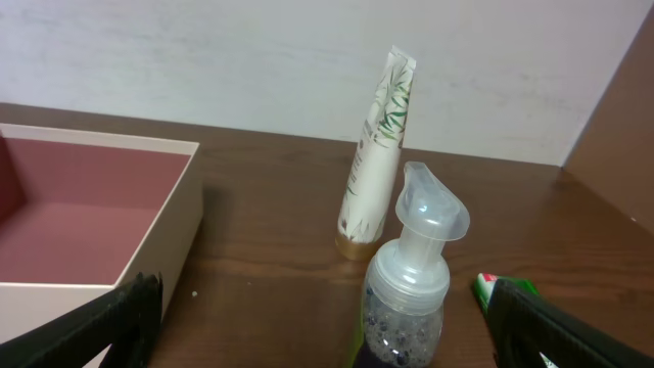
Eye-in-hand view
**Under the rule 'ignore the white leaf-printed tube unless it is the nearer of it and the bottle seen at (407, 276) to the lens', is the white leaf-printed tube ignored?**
yes

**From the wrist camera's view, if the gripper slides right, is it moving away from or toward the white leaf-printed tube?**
toward

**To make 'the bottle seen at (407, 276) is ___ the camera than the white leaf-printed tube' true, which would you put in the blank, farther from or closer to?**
closer to

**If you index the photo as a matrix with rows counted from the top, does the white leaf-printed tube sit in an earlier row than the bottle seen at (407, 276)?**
yes

